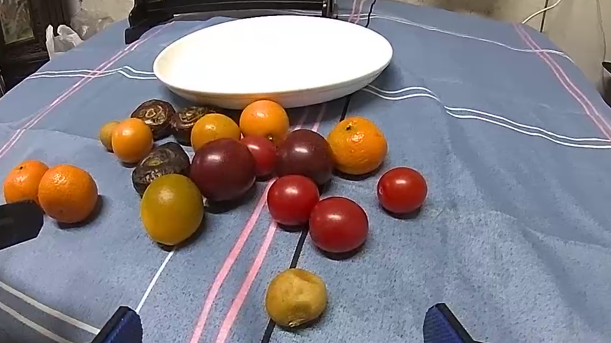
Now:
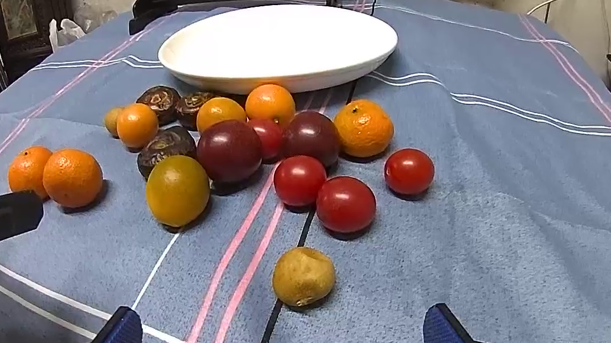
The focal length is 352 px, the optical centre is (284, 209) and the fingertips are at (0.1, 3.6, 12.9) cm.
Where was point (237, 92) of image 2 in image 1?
[232, 107]
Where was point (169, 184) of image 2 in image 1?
[164, 204]
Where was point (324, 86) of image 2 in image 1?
[318, 101]
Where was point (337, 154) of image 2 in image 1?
[331, 172]
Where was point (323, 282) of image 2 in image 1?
[315, 304]
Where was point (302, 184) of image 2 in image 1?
[295, 204]
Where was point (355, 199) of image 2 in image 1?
[347, 220]
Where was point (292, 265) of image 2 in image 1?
[284, 288]
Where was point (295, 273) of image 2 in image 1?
[288, 295]
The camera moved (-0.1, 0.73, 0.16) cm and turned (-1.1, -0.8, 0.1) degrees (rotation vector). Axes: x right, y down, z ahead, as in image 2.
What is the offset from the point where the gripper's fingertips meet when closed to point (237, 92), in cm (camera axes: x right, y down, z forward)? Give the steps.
Match in image 1: (232, 107)
Lens distortion: small
With the camera's turn undone = (232, 107) rotated by (1.1, 0.8, -0.1) degrees = (237, 100)
Disparity in y = 100 - 92 = 8 px, too small to triangulate
Depth: about 28.1 cm
Right of the camera: about -3.9 cm
Down from the camera: about -9.8 cm
From the fingertips = (right, down, depth) - fingertips = (-3.9, -9.8, 28.1) - (0.1, 3.6, 12.9) = (-4.0, -13.4, 15.2) cm
Between the fingers? no
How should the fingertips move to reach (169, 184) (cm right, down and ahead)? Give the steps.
Match in image 1: (164, 204)
Lens distortion: too large to triangulate
Depth: about 18.6 cm
Right of the camera: about -6.3 cm
Down from the camera: about -1.4 cm
From the fingertips = (right, down, depth) - fingertips = (-6.3, -1.4, 18.6) - (0.1, 3.6, 12.9) = (-6.4, -5.0, 5.7) cm
Between the fingers? no
